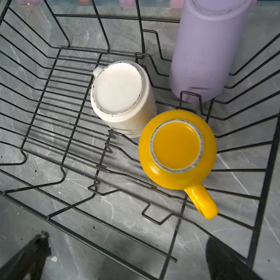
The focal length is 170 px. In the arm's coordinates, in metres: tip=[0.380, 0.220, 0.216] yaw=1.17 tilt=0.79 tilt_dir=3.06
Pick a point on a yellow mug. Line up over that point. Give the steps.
Yellow mug: at (177, 151)
Spot straight below the gripper: (159, 214)
Gap right in the picture ≈ 0.035 m
Gap up in the picture ≈ 0.066 m
Picture right, in the arm's axes = (cos(yaw), sin(yaw)) = (cos(1.17), sin(1.17)) = (0.390, 0.921)
Picture up, in the arm's axes = (-sin(yaw), cos(yaw)) = (-0.921, 0.390)
Move = gap right * picture right + gap up * picture up = 0.035 * (0.390, 0.921) + 0.066 * (-0.921, 0.390) = (-0.047, 0.058) m
Goal = tip + move = (0.380, 0.220) + (-0.047, 0.058) = (0.333, 0.278) m
Distance to move = sqrt((-0.047)^2 + 0.058^2) = 0.075 m
Lined up to begin with (within 0.02 m)? 0.075 >= 0.02, so no
